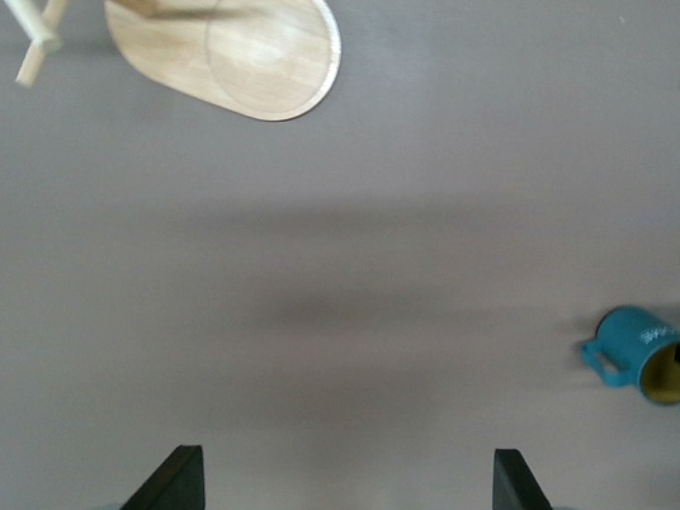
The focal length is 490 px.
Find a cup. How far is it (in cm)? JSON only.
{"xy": [629, 352], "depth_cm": 51.8}
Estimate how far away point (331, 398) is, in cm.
60.3
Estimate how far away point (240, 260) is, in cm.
54.1
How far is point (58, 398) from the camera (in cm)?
57.9
